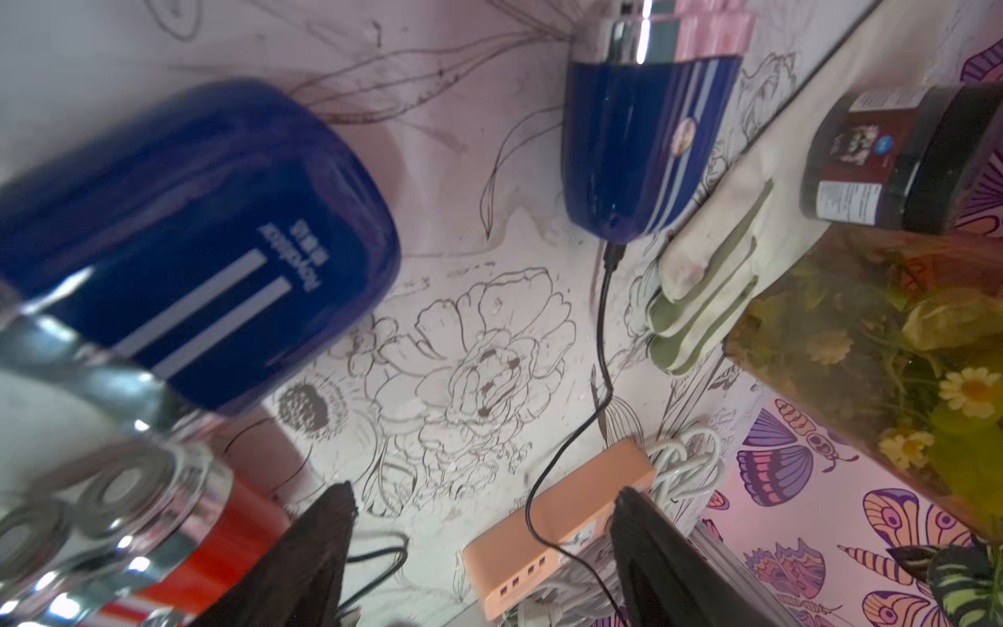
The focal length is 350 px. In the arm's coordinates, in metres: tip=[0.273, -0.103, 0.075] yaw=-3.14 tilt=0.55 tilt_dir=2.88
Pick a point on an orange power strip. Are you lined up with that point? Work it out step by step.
Orange power strip: pixel (564, 516)
Where the gripper would land: (405, 362)
Offset right in the picture ≈ 0.086 m
Offset up in the picture ≈ -0.159 m
Picture right, in the arm's axes = (cos(yaw), sin(yaw)) = (cos(-3.14), sin(-3.14)) = (-1.000, -0.002)
Picture up, in the arm's axes = (-sin(yaw), cos(yaw)) = (0.002, -1.000)
Move = offset right * picture right + offset up * picture up = 0.086 * (-1.000, -0.002) + (-0.159) * (0.002, -1.000) = (-0.086, 0.159) m
Target = tip + move = (0.273, -0.103) + (-0.086, 0.159) = (0.187, 0.056) m
Distance to move = sqrt((-0.086)^2 + 0.159^2) = 0.181 m
Lined up (within 0.02 m)? 0.181 >= 0.02, so no
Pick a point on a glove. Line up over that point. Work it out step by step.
Glove: pixel (721, 239)
Where the gripper would land: (405, 362)
Offset right in the picture ≈ 0.175 m
Offset up in the picture ≈ 0.016 m
Picture right, in the arm's axes = (cos(yaw), sin(yaw)) = (cos(-3.14), sin(-3.14)) = (-1.000, -0.002)
Picture up, in the arm's axes = (-sin(yaw), cos(yaw)) = (0.002, -1.000)
Move = offset right * picture right + offset up * picture up = 0.175 * (-1.000, -0.002) + 0.016 * (0.002, -1.000) = (-0.175, -0.016) m
Target = tip + move = (0.273, -0.103) + (-0.175, -0.016) = (0.098, -0.119) m
Distance to move = sqrt((-0.175)^2 + (-0.016)^2) = 0.176 m
Already lined up (within 0.02 m)? 0.176 >= 0.02, so no
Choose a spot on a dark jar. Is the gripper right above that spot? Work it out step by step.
Dark jar: pixel (878, 158)
Where the gripper would land: (405, 362)
Offset right in the picture ≈ 0.248 m
Offset up in the picture ≈ 0.051 m
Picture right, in the arm's axes = (cos(yaw), sin(yaw)) = (cos(-3.14), sin(-3.14)) = (-1.000, -0.002)
Picture up, in the arm's axes = (-sin(yaw), cos(yaw)) = (0.002, -1.000)
Move = offset right * picture right + offset up * picture up = 0.248 * (-1.000, -0.002) + 0.051 * (0.002, -1.000) = (-0.248, -0.051) m
Target = tip + move = (0.273, -0.103) + (-0.248, -0.051) = (0.025, -0.154) m
Distance to move = sqrt((-0.248)^2 + (-0.051)^2) = 0.253 m
Lined up (within 0.02 m)? 0.253 >= 0.02, so no
